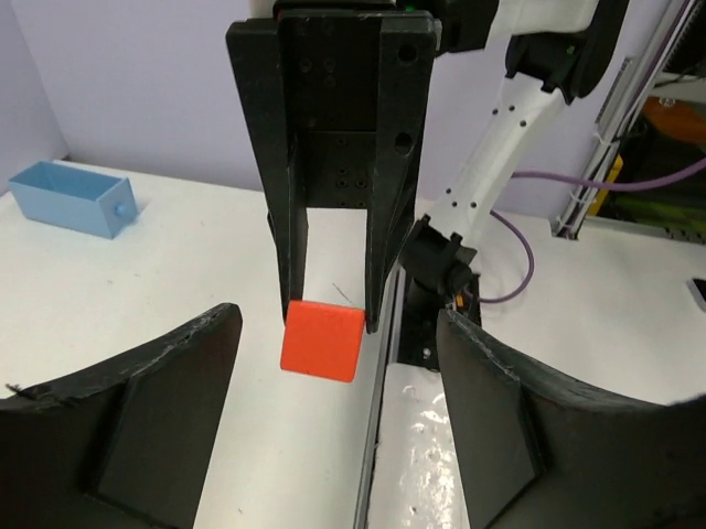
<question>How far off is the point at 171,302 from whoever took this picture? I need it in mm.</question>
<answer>Roughly 601 mm</answer>
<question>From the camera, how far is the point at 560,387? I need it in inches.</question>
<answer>Roughly 3.1 in</answer>
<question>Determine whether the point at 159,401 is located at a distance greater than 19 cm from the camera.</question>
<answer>No</answer>
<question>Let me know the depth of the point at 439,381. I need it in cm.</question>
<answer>Roughly 53.1 cm</answer>
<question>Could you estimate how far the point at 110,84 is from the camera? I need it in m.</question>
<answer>Roughly 0.774 m</answer>
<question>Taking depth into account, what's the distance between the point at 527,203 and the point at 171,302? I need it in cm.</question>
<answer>Roughly 63.8 cm</answer>
